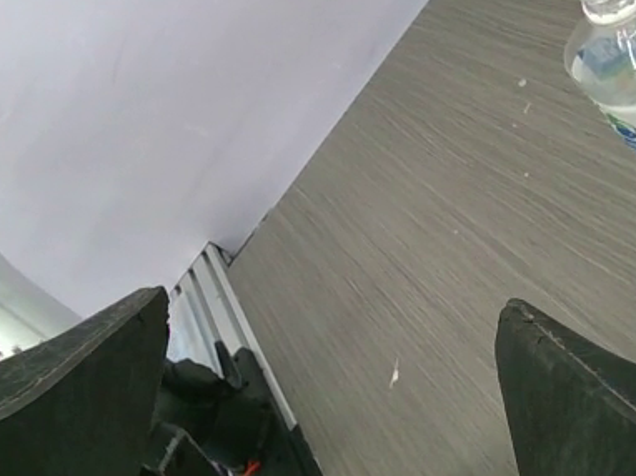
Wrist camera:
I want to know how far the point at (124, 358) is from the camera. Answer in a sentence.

The distance between the lens and the point at (124, 358) is 4.8 inches.

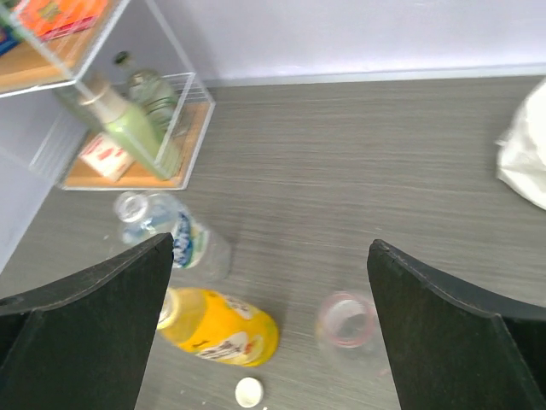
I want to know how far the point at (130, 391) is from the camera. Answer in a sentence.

The distance between the lens and the point at (130, 391) is 4.3 inches.

